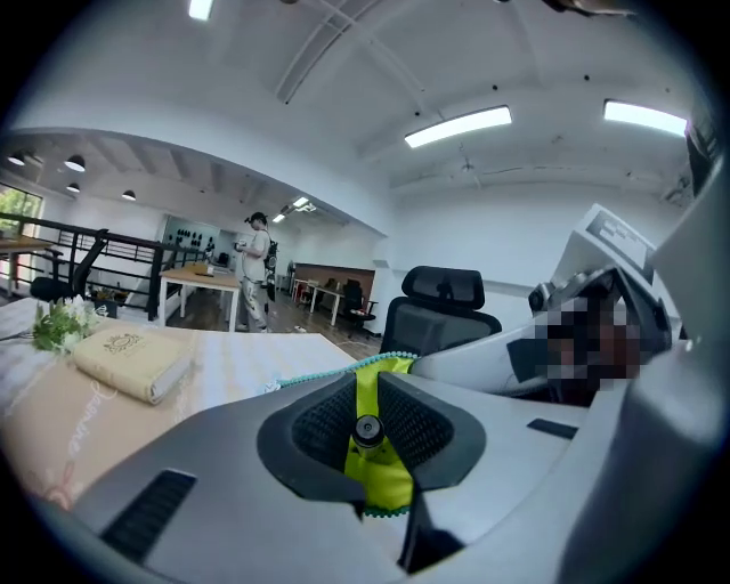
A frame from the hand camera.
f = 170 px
the surface at <318, 143> minus the surface at <253, 370> depth (inches) ... 74.0
nearest pick (the person at <258, 264>, the surface at <237, 392>) ... surface at <237, 392>
d(the surface at <434, 185>, the person at <258, 264>) (inches) ... 129.7
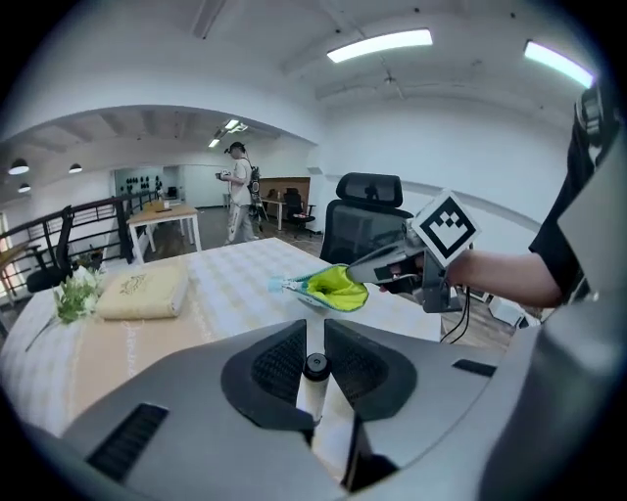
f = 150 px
the surface at <315, 201> minus the surface at <402, 161> depth (inches) ... 51.9
nearest pick (the surface at <325, 182>, the white pen at <312, 381>) ... white pen at <312, 381>
d(the white pen at <312, 381>, the surface at <290, 172>) (inches) ... 174.7
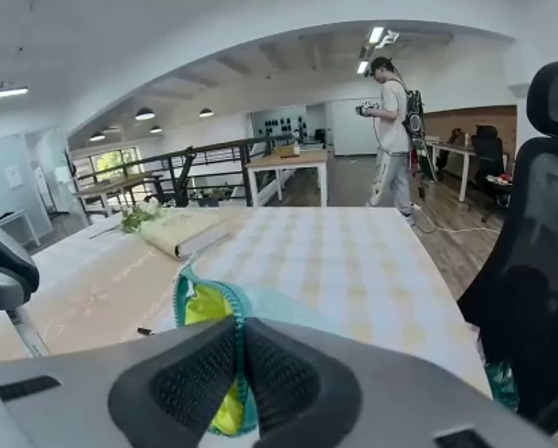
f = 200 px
the surface at <314, 70> minus the surface at <152, 297> depth (inches) ... 150.9
nearest pick (the surface at <151, 62>, the surface at <310, 118>) ... surface at <151, 62>
d(the surface at <74, 325>, the surface at <314, 70>) (inches) ... 219.4
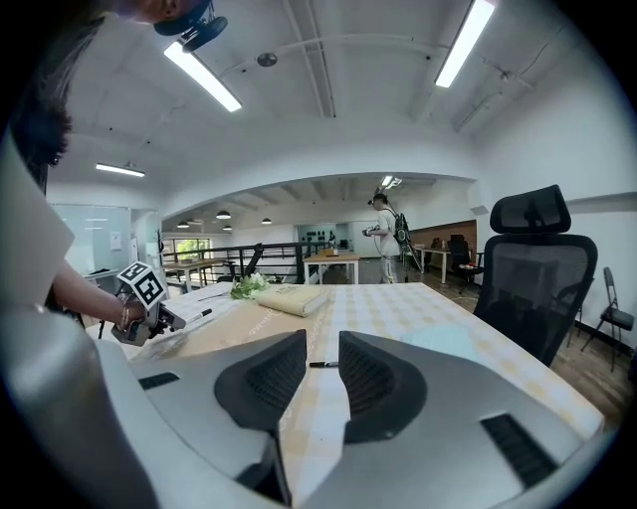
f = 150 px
the surface at <210, 183> minus the surface at <375, 126> depth (inches) ... 22.9
nearest pick (the black pen at <324, 364>, the surface at <438, 252>) ... black pen at <324, 364>
d(the surface at <456, 281>, the black pen at <324, 364>) (inches) ... 156.9
